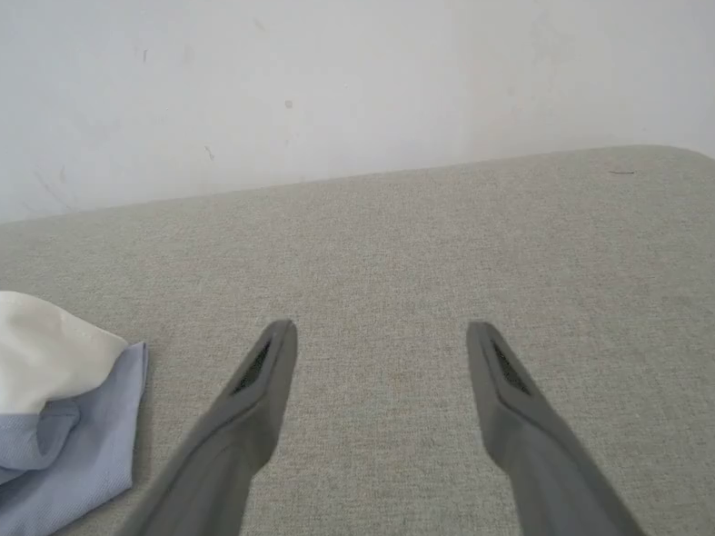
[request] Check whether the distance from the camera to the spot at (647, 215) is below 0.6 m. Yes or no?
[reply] Yes.
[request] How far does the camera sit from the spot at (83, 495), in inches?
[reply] 8.5 in.
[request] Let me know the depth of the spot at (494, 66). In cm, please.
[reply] 51.6 cm.
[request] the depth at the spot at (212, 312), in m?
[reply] 0.309 m.
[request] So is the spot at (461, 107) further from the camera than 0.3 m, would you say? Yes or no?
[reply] Yes.
